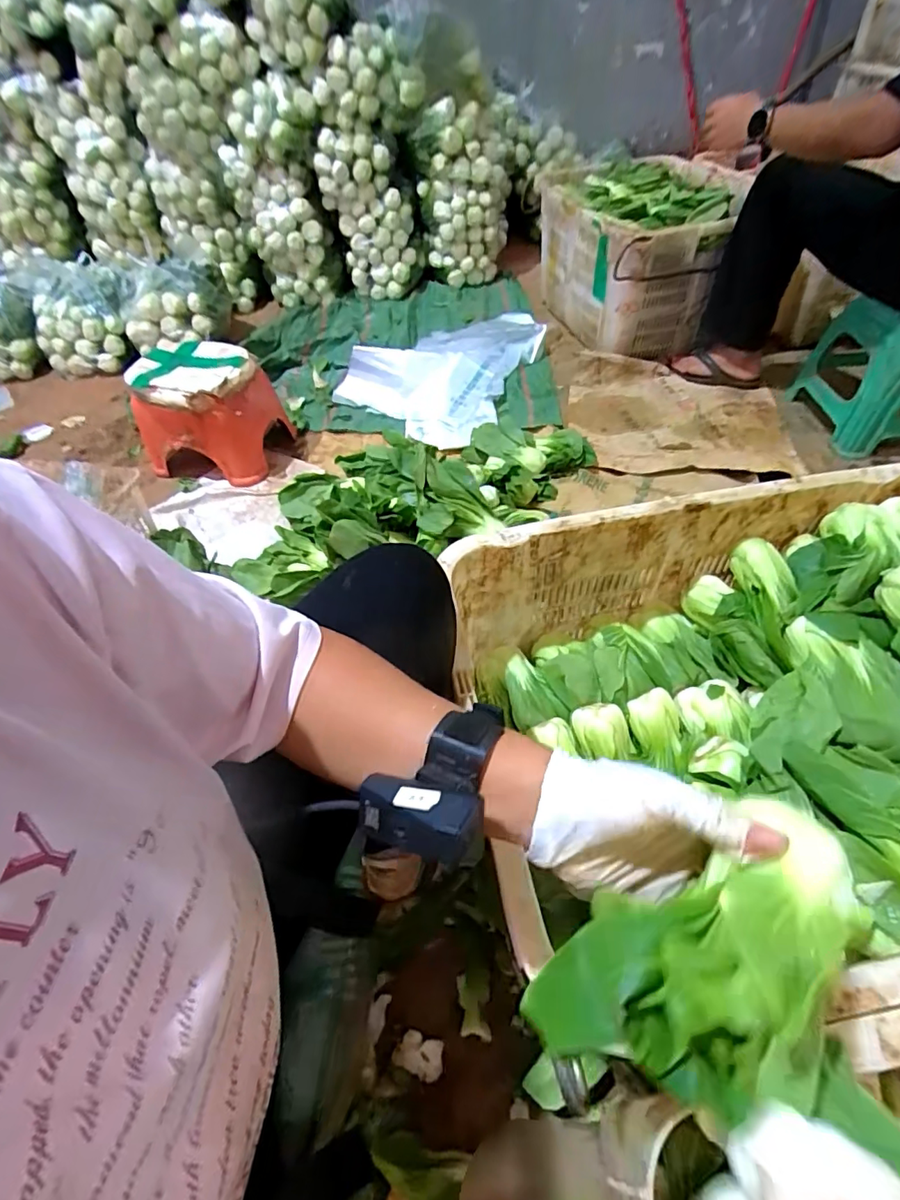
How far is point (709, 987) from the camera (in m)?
0.183
